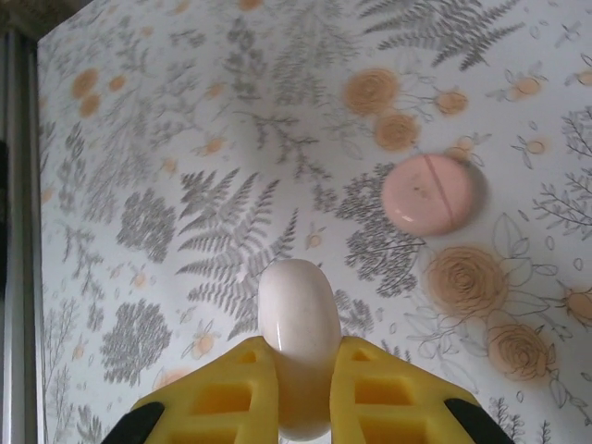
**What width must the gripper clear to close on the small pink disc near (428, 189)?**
My estimate is 4.8 centimeters.

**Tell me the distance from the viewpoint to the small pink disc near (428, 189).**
That's 19.9 centimeters.

